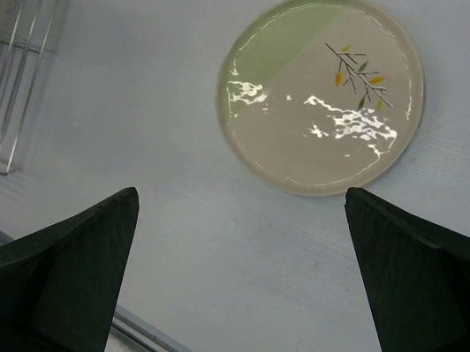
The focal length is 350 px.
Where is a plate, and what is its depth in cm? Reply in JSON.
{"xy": [320, 91], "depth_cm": 38.1}
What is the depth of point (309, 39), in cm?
39.0
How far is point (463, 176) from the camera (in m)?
0.33
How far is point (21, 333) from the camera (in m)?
0.07
